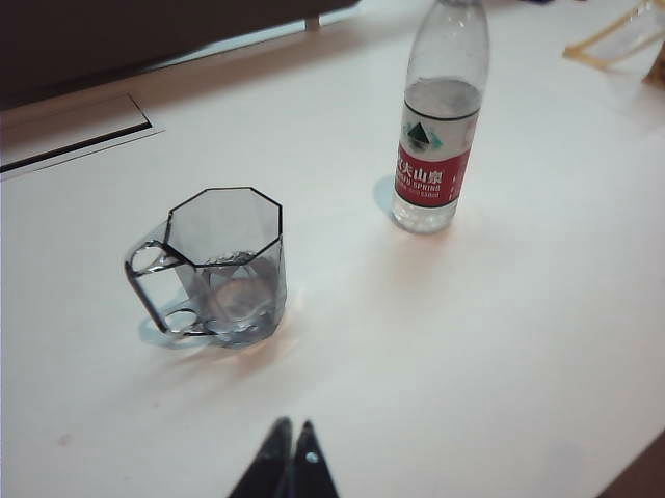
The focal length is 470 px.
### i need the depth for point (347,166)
20.9 inches

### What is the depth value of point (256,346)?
14.5 inches

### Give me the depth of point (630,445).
12.7 inches

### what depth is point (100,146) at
21.5 inches

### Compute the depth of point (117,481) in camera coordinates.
11.7 inches

